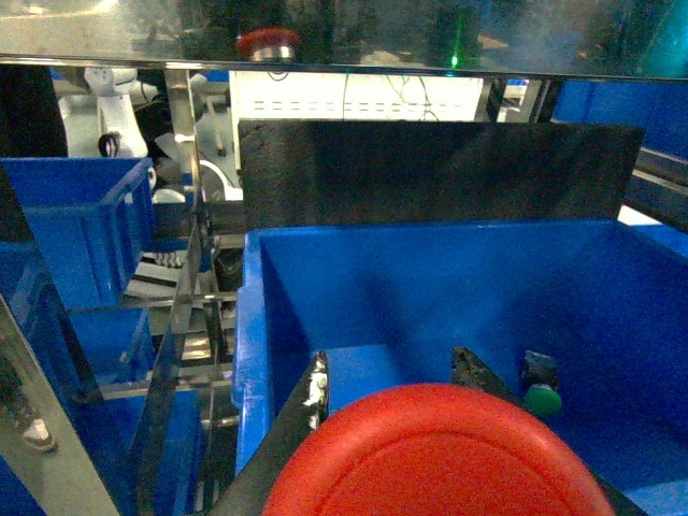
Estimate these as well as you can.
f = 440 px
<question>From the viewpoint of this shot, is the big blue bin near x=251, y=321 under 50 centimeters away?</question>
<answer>Yes</answer>
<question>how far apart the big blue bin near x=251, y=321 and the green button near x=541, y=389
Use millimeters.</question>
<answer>About 327 millimeters</answer>
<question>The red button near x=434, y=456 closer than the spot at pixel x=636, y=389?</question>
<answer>Yes</answer>
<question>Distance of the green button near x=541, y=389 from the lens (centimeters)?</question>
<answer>About 47.0 centimeters</answer>
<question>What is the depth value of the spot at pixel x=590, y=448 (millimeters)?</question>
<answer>About 449 millimeters</answer>
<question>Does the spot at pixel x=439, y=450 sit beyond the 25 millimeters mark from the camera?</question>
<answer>Yes</answer>
